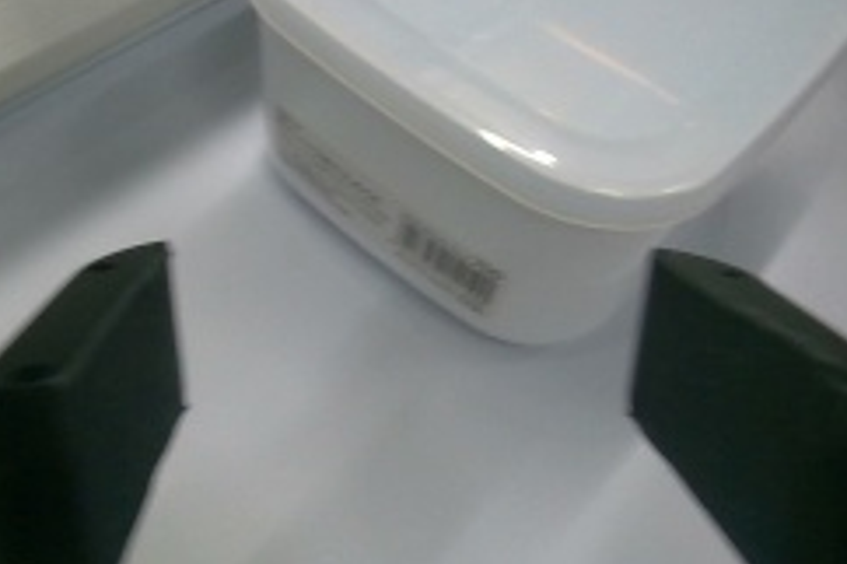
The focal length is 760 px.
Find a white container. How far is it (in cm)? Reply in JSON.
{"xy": [477, 106], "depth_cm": 13.8}
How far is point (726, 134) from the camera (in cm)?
14.1
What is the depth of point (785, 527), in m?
0.08
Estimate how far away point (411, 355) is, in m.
0.18
